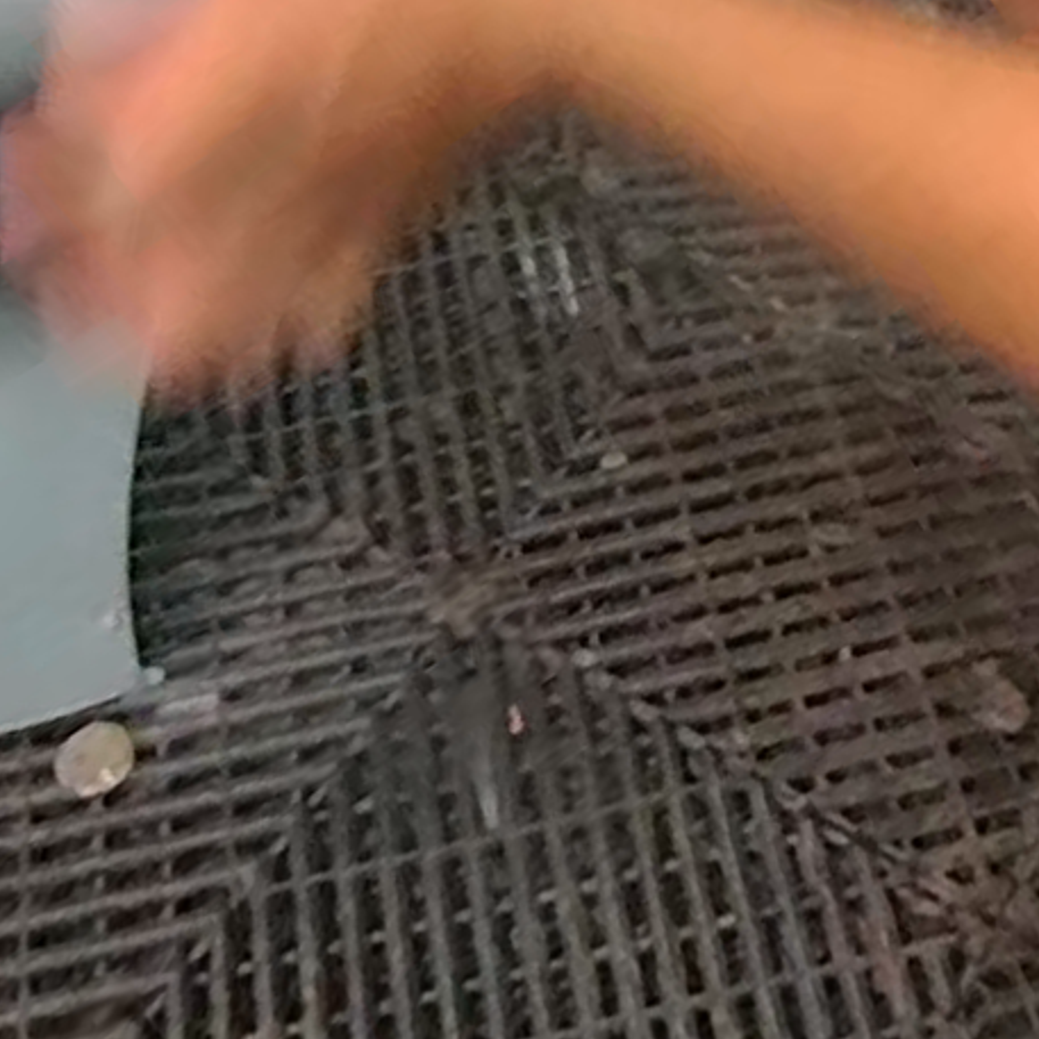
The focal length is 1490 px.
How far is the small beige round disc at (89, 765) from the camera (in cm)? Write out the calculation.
Opposite edges: (53, 760), (136, 760)
Real span ≈ 2.7 cm
Apparent span = 136 - 53 = 83 px
Distance from the camera = focal length · real span / apparent span = 1490 · 2.7 / 83 = 48.5 cm
